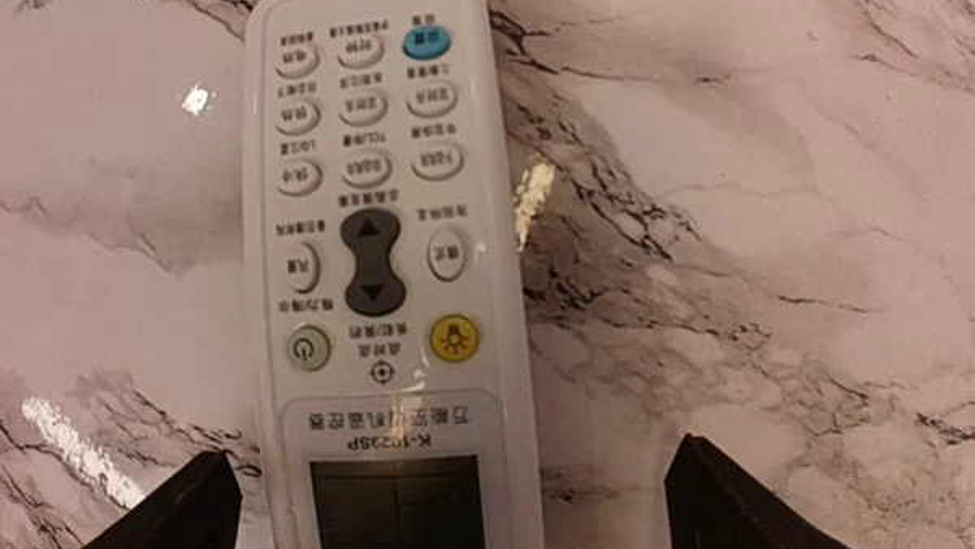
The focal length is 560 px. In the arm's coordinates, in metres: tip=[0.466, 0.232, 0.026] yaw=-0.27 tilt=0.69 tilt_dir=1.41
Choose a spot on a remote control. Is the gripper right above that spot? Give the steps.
Remote control: at (398, 447)
Spot straight below the gripper: (454, 480)
Error right in the picture ≈ -0.008 m
Error up in the picture ≈ 0.008 m
Picture right, in the arm's axes = (cos(yaw), sin(yaw)) = (cos(-0.27), sin(-0.27)) = (0.964, -0.267)
Picture up, in the arm's axes = (-sin(yaw), cos(yaw)) = (0.267, 0.964)
Move = error right * picture right + error up * picture up = -0.008 * (0.964, -0.267) + 0.008 * (0.267, 0.964) = (-0.006, 0.010) m
Goal = tip + move = (0.466, 0.232) + (-0.006, 0.010) = (0.460, 0.242) m
Length of the move = sqrt((-0.006)^2 + 0.010^2) = 0.012 m
Lined up (within 0.02 m)? 0.012 < 0.02, so yes
